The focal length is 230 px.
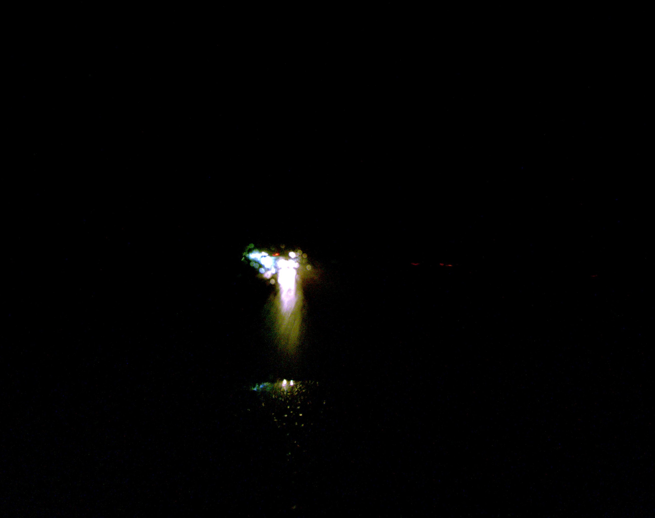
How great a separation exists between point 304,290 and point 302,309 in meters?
4.46

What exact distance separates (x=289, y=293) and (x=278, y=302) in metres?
2.15

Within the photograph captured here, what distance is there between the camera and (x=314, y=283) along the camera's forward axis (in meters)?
15.3

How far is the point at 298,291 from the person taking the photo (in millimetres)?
12049

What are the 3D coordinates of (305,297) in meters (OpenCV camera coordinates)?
(-1.02, 1.57, 10.17)

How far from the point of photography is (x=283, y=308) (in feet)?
26.3

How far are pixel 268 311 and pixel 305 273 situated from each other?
15.7 meters

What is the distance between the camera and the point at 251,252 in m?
31.9

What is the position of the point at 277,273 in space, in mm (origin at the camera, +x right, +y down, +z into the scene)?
(-5607, 1263, 25130)

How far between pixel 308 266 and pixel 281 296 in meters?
24.5

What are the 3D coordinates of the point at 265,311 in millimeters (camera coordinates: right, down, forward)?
(-2121, 1678, 7776)

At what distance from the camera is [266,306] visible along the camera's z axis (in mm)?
8438

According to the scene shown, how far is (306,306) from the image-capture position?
818cm

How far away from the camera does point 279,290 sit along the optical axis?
12804mm

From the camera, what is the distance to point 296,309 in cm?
767

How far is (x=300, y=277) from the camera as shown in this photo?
768 inches
